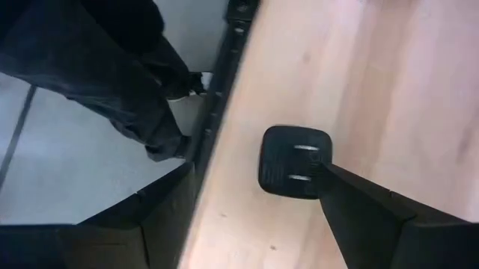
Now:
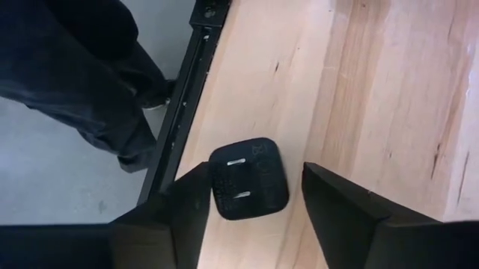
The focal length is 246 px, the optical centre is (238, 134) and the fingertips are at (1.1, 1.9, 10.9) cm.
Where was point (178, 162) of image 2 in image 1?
[210, 150]
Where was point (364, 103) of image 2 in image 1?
[393, 92]
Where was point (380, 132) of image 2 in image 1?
[407, 121]
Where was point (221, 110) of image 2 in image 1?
[253, 100]
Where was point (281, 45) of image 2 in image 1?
[311, 37]
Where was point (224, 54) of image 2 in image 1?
[256, 46]
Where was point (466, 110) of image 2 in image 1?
out of view
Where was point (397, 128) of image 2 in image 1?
[424, 117]
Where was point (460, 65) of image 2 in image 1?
out of view
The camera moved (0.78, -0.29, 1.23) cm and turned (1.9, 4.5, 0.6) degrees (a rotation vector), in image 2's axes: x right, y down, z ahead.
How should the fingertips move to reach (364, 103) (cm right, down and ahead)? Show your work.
Same point in image 1: (393, 92)
Lens distortion: small
Corrected for the turn = (393, 92) rotated by (-1.9, -4.5, -0.6) degrees = (366, 101)
Shift in x = 366 - 364 = 2 px, too small to triangulate
Depth by eye ≈ 13.7 cm
Right of the camera = (x - centre x) · depth / focal length = (364 - 238) · 13.7 / 246 = 7.0 cm
Down from the camera = (y - centre y) · depth / focal length = (103 - 134) · 13.7 / 246 = -1.7 cm
Offset = (right, down, depth) - fingertips = (7.0, -1.7, 13.7) - (1.1, 1.9, 10.9) = (5.9, -3.6, 2.8) cm
Between the fingers? no
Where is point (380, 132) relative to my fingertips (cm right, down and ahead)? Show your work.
Same point in image 1: (407, 121)
Lens distortion: small
Corrected for the turn = (407, 121) rotated by (-1.9, -4.5, -0.6) degrees = (380, 128)
Shift in y = 128 - 132 = -4 px, too small to triangulate
Depth by eye ≈ 13.2 cm
Right of the camera = (x - centre x) · depth / focal length = (380 - 238) · 13.2 / 246 = 7.6 cm
Down from the camera = (y - centre y) · depth / focal length = (132 - 134) · 13.2 / 246 = -0.1 cm
Offset = (right, down, depth) - fingertips = (7.6, -0.1, 13.2) - (1.1, 1.9, 10.9) = (6.5, -2.0, 2.3) cm
Between the fingers? no
